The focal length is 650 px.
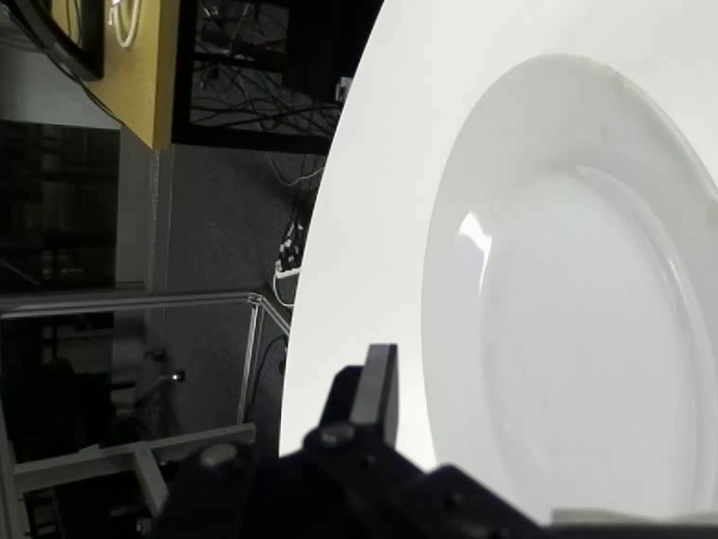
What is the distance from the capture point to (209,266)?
3158 millimetres

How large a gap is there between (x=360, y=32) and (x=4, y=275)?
10.919 feet

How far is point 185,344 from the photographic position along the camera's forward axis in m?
3.458

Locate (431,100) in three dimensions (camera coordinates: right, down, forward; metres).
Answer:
(0.044, -0.102, 0.390)

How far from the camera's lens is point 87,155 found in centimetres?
380.8

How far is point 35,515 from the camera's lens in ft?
7.755

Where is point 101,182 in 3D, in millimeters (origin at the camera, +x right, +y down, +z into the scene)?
(-1419, -483, 3884)

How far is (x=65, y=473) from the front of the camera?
2.339 m

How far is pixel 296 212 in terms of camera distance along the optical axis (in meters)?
2.322

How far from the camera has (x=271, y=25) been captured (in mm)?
2126

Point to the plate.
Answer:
(587, 317)

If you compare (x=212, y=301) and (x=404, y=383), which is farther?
(x=212, y=301)

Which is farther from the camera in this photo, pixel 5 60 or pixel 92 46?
pixel 5 60

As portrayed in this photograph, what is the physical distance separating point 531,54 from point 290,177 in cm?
209.4

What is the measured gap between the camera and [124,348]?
13.767 feet

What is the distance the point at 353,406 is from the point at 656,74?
0.674 feet

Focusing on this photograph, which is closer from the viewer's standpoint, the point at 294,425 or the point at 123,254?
the point at 294,425

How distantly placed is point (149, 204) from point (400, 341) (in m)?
3.753
